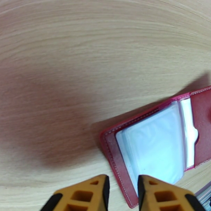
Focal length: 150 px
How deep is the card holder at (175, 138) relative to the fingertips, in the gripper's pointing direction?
5 cm.
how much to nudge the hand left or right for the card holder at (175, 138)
Right 5 cm.
